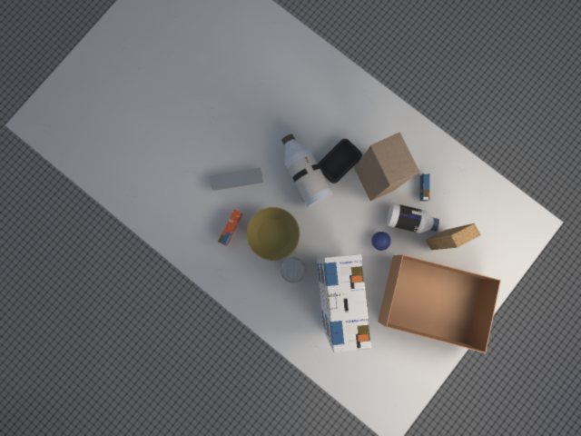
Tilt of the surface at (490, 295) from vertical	0°
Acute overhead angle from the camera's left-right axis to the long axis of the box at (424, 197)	88°
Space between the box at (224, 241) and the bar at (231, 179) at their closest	2 inches
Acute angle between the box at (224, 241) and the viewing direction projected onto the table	28°
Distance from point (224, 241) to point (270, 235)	4 inches
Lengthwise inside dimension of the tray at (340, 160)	3 inches
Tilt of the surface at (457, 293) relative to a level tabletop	0°
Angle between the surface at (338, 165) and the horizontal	0°
